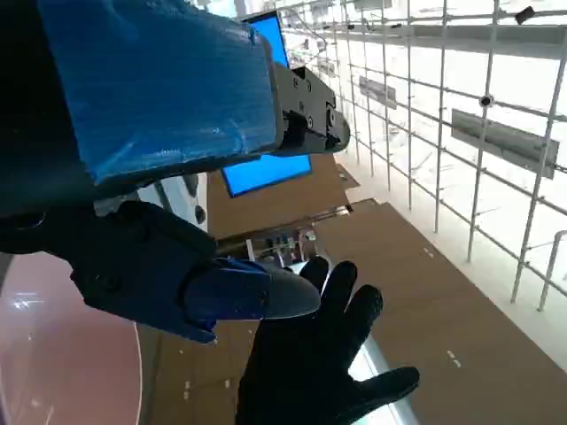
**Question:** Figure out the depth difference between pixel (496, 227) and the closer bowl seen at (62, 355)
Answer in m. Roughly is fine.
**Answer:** Pixel (496, 227) is farther from the camera than the bowl seen at (62, 355) by 2.8 metres.

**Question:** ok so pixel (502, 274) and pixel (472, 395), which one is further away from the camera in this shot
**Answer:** In terms of distance to the camera, between pixel (502, 274) and pixel (472, 395) the larger belongs to pixel (502, 274).

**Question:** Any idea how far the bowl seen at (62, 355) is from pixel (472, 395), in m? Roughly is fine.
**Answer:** The straight-line distance between the bowl seen at (62, 355) and pixel (472, 395) is 2.2 metres.

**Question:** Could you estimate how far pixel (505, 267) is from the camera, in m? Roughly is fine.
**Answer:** Relative to the camera, pixel (505, 267) sits at a depth of 3.0 metres.

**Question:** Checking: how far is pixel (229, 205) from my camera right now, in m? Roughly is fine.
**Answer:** The depth of pixel (229, 205) is 4.0 metres.

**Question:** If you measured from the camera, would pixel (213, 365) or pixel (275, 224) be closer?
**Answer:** Between pixel (213, 365) and pixel (275, 224), the lens is nearest to pixel (213, 365).

